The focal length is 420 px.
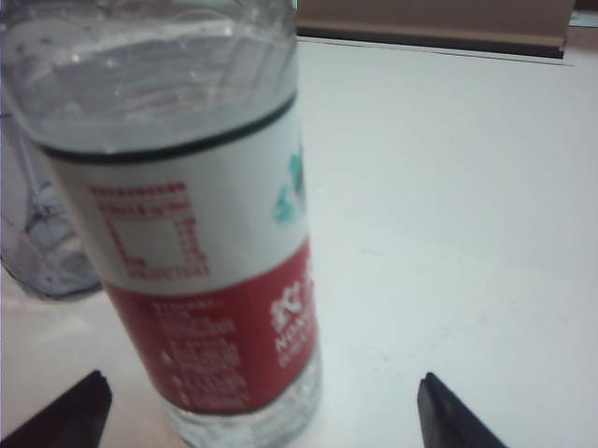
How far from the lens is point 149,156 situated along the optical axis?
80 millimetres

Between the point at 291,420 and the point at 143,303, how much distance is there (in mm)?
78

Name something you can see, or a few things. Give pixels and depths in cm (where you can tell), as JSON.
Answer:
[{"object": "bottle", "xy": [186, 233], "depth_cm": 9.0}, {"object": "water", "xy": [158, 104]}]

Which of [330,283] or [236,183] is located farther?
[330,283]

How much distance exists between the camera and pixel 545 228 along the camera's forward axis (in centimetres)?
24.4

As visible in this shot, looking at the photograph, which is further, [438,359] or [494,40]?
[494,40]

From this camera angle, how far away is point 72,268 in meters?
0.215

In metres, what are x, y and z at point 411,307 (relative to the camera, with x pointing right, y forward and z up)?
(0.052, 0.205, -0.041)

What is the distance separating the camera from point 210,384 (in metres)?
0.120

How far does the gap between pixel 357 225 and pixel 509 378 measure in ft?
0.381

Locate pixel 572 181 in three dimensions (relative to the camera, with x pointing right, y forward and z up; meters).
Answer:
(0.175, 0.278, 0.027)

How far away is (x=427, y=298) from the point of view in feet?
0.685

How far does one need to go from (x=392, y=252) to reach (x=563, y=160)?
159 millimetres

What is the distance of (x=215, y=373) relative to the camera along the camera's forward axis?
0.386ft

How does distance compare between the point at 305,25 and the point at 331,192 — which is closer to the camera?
the point at 331,192

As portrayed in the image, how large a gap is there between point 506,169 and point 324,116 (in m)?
0.162

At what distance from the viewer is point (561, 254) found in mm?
227

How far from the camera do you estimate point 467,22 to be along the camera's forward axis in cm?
55.4
